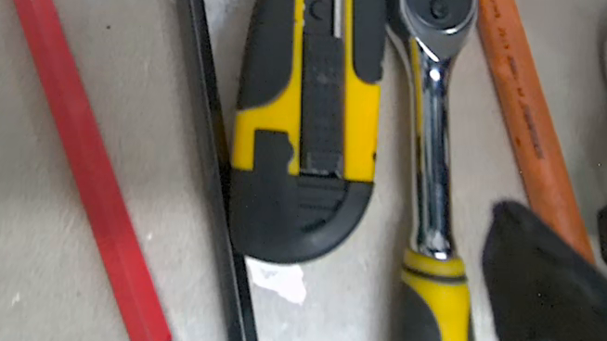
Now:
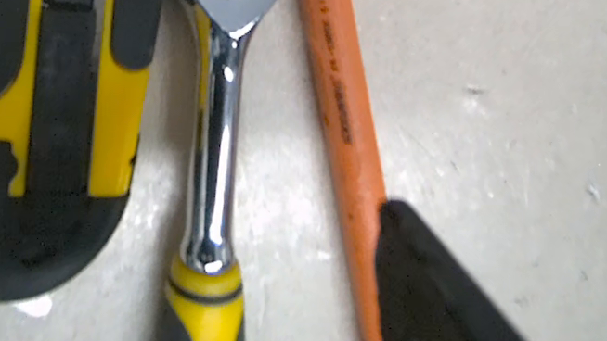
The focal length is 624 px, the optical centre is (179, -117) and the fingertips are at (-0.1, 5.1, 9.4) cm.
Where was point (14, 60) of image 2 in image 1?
[285, 71]
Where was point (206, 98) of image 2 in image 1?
[421, 121]
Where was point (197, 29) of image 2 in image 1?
[409, 62]
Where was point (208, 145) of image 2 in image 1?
[428, 155]
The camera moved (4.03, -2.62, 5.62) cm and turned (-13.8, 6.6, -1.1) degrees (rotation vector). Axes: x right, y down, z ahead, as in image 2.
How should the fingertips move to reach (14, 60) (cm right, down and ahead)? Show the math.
Same point in image 1: (285, 71)
Lens distortion: small
With the camera's turn undone = (285, 71) rotated by (13.8, -6.6, 1.1) degrees = (207, -85)
Disparity in x = 207 - 14 = 193 px
Pixels from centre = 207 - 179 = 28 px
Depth = (focal length * move right - pixels from centre * move ahead) / disparity = (624 * 4.03 - 28 * 5.62) / 193 = (2514.72 - 157.36) / 193 = 2357.36 / 193 = 12.2 cm
Right of the camera ≈ -3.2 cm
Down from the camera ≈ 3.3 cm
From the fingertips = (right, down, depth) - fingertips = (-3.2, 3.3, 12.2) - (-0.1, 5.1, 9.4) = (-3.1, -1.8, 2.8) cm
Between the fingers? no
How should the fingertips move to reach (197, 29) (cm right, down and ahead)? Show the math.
Same point in image 1: (409, 62)
Lens distortion: small
With the camera's turn undone = (409, 62) rotated by (13.8, -6.6, 1.1) degrees = (321, -93)
Disparity in x = 321 - 197 = 124 px
Pixels from centre = 321 - 179 = 142 px
Depth = (focal length * move right - pixels from centre * move ahead) / disparity = (624 * 4.03 - 142 * 5.62) / 124 = (2514.72 - 798.04) / 124 = 1716.68 / 124 = 13.8 cm
Right of the camera ≈ 0.4 cm
Down from the camera ≈ 3.0 cm
From the fingertips = (right, down, depth) - fingertips = (0.4, 3.0, 13.8) - (-0.1, 5.1, 9.4) = (0.5, -2.1, 4.4) cm
Between the fingers? no
